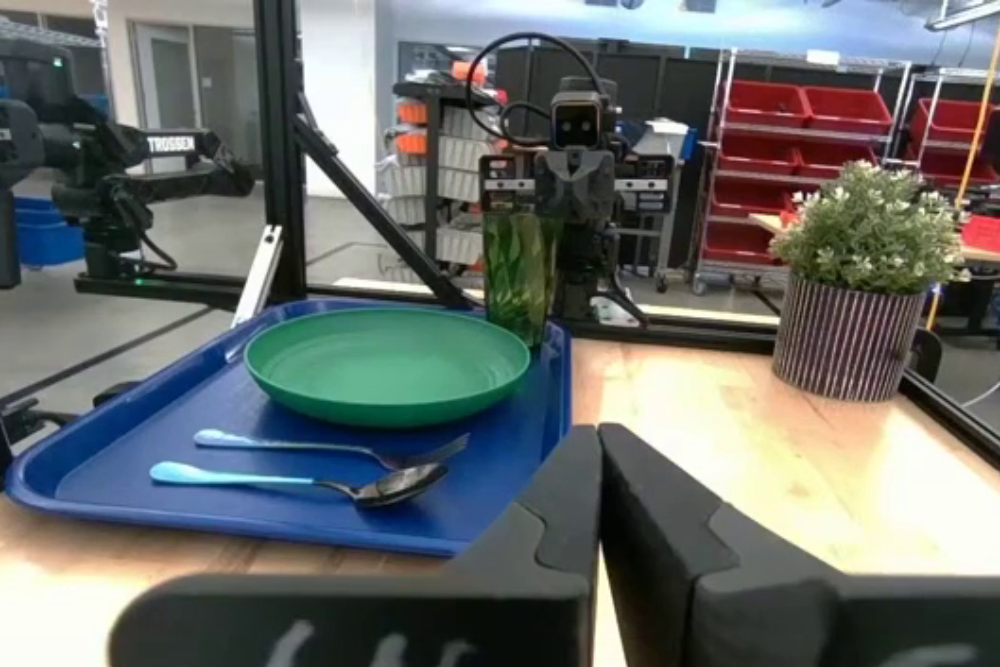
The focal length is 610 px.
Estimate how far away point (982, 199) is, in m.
2.76
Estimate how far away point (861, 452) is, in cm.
51.1
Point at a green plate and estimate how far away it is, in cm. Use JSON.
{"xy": [399, 367], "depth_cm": 58.6}
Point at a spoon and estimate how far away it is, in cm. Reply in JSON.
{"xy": [411, 480], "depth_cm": 38.0}
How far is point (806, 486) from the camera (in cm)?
45.4
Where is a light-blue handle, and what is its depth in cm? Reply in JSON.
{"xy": [176, 473], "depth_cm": 40.0}
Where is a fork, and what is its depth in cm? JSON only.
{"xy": [214, 437], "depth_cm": 44.8}
